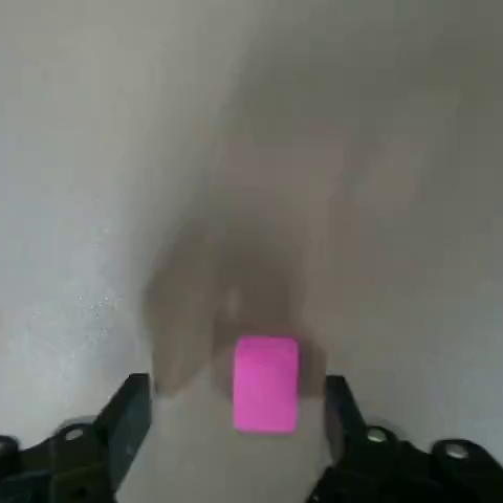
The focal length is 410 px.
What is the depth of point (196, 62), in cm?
13.7
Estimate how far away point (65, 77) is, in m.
0.141
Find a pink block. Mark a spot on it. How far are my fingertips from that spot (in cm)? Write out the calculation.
Where the fingertips would meet: pixel (239, 389), depth ≈ 15.6 cm
Pink block: pixel (266, 361), depth ≈ 14.2 cm
Ahead = object depth − fingertip depth = 14.2 − 15.6 = -1.4 cm
Right of the fingertips ≈ 1.0 cm
Down from the fingertips ≈ -1.4 cm
Distance = √(ahead² + right² + down²) = √((-1.4)² + 1.0² + (-1.4)²) = 2.2 cm
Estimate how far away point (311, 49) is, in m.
0.134
